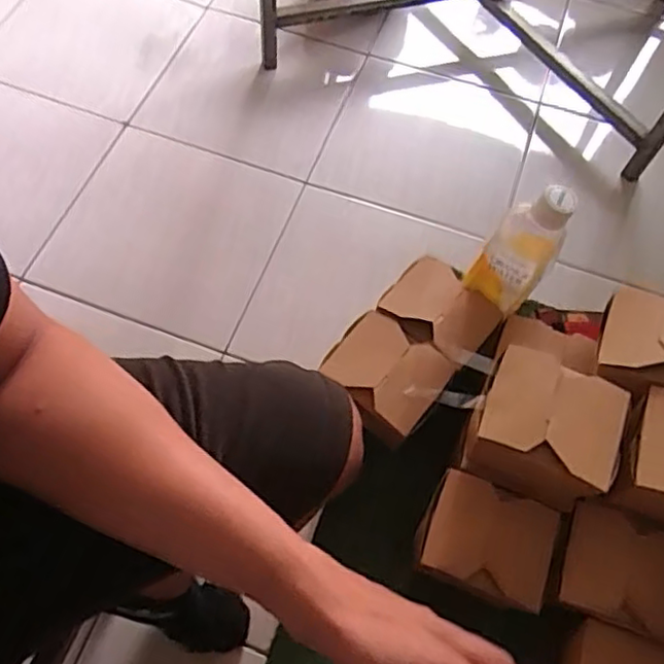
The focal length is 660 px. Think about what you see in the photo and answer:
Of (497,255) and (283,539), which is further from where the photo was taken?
(497,255)

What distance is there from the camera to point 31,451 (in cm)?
40.3

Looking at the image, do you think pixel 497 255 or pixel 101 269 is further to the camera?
pixel 101 269

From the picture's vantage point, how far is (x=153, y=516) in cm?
41.3

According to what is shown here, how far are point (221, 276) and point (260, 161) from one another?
273mm

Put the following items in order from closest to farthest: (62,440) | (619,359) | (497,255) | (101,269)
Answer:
(62,440) → (619,359) → (497,255) → (101,269)

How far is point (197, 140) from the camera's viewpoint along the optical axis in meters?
1.350

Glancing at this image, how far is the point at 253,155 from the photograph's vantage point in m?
1.338

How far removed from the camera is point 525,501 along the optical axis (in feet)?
1.780

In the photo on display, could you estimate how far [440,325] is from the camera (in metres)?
0.599

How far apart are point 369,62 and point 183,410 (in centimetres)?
131.1

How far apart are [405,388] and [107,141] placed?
1058mm

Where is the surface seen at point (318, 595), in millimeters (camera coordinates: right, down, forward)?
(-8, 156, 396)

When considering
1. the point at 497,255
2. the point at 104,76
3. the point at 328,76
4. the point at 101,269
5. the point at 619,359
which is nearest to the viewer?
the point at 619,359

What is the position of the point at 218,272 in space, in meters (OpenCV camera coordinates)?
(-0.216, -0.114, 1.242)

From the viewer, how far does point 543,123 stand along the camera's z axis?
1571mm

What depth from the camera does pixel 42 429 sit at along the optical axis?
397 millimetres

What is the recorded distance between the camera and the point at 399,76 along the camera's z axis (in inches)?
63.09

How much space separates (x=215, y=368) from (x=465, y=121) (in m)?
2.440

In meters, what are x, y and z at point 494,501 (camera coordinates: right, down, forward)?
(0.132, 0.138, 0.544)

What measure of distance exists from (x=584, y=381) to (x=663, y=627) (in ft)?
0.651

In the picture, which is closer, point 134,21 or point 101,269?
point 101,269

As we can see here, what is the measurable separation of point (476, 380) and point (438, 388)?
0.040m
